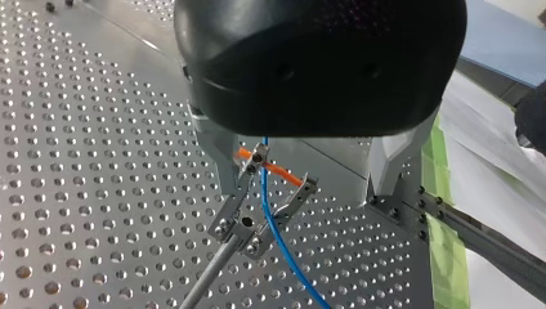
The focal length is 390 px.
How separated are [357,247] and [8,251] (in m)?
0.30

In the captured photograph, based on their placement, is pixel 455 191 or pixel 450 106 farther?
pixel 450 106

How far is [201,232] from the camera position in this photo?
330mm

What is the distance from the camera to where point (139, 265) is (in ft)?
0.94

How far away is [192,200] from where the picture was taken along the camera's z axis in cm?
35.0

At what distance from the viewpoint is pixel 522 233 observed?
601 millimetres

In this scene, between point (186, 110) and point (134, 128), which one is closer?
point (134, 128)

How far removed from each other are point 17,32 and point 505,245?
656 millimetres

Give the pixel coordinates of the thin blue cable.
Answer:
(274,228)

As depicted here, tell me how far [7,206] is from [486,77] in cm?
114.8

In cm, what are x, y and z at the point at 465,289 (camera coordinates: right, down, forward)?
(21.0, 13.7, 43.8)

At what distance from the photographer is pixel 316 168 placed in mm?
465

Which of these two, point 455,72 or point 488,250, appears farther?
point 455,72

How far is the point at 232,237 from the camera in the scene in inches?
7.90

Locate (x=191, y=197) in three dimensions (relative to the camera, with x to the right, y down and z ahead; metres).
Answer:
(-0.077, 0.028, 0.350)

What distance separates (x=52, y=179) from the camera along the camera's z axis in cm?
30.0

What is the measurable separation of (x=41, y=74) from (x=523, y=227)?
0.68 m

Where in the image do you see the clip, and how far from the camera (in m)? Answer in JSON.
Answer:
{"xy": [244, 228], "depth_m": 0.194}

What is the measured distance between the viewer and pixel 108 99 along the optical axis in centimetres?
38.7
